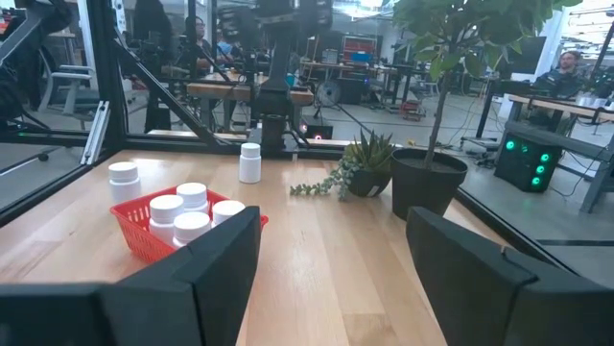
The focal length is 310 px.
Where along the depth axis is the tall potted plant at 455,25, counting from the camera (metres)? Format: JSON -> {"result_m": 0.394}
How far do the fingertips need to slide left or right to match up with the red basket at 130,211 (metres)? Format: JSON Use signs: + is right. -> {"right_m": -0.219}
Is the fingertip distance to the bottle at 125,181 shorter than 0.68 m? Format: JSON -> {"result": true}
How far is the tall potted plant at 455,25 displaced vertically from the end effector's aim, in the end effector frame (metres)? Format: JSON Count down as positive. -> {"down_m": -0.095}
